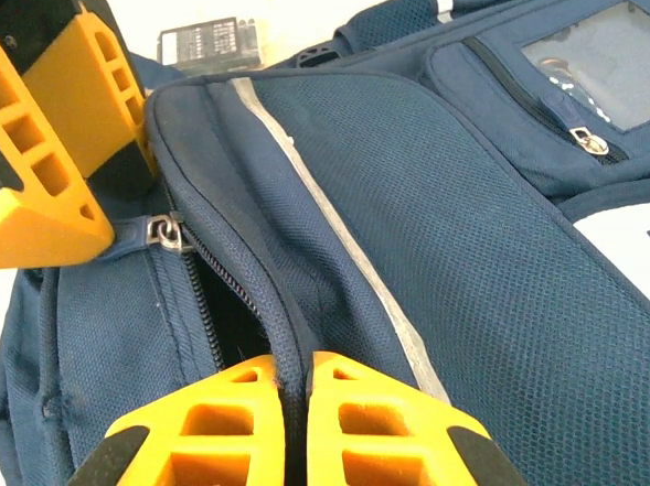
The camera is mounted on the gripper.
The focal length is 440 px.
**Hand placement for shoving the dark calculator-looking gadget seen at (212, 40) toward the gripper: left or right side of it, from the camera's view?**
Left

**If you cut the picture in two and binned the half with the dark calculator-looking gadget seen at (212, 40), which half, left or right, did you bin?**
Left

